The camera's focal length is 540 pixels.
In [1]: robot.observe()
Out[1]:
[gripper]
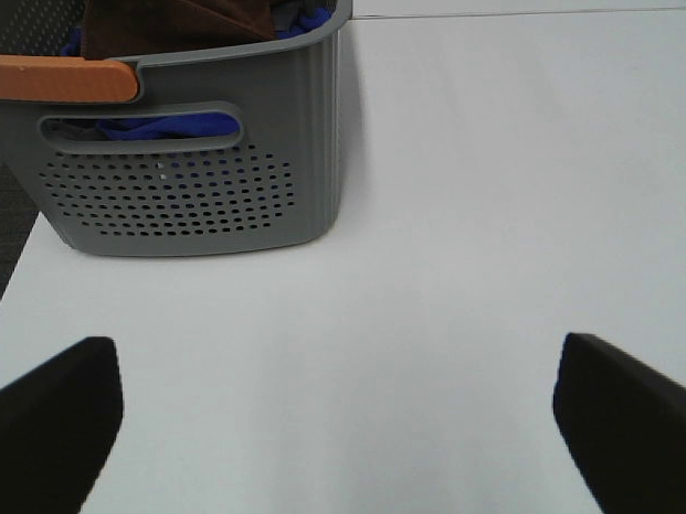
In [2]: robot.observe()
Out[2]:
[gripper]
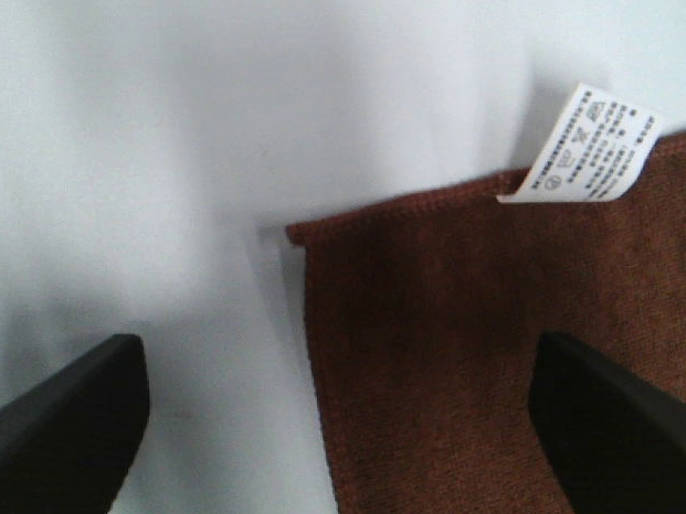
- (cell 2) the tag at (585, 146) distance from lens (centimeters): 13
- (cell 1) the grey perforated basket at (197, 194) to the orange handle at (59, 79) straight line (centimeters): 12
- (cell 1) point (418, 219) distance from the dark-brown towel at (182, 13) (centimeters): 25
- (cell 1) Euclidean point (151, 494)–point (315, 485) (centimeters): 10
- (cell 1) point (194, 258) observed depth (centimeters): 45
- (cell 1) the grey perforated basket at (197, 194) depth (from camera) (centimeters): 38
